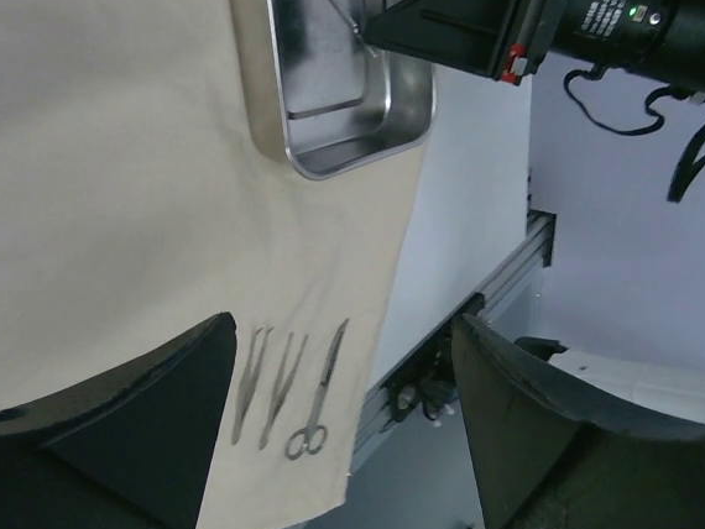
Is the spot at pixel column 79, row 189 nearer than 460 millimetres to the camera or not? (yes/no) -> yes
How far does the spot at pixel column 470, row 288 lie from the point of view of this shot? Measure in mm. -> Looks like 619 millimetres.
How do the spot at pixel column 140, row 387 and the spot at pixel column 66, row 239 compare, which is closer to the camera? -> The spot at pixel column 140, row 387 is nearer.
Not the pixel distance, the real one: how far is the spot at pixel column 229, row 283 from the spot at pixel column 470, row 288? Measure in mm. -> That's roughly 369 millimetres.
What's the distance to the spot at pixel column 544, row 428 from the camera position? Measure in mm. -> Somewhere near 74 millimetres.
